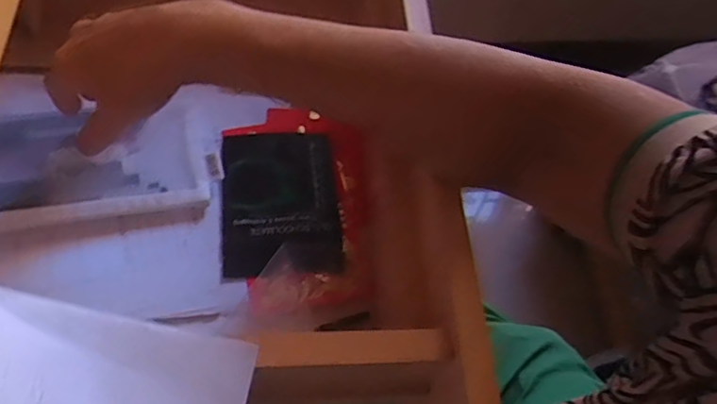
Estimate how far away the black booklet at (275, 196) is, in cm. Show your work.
Opposite edges: (255, 133), (255, 277)
Actual span ~ 11.3 cm
Apparent span = 277 - 133 = 144 px
Focal length ~ 560 px
Distance from the camera = focal length * actual span / apparent span = 560 * 11.3 / 144 = 43.9 cm
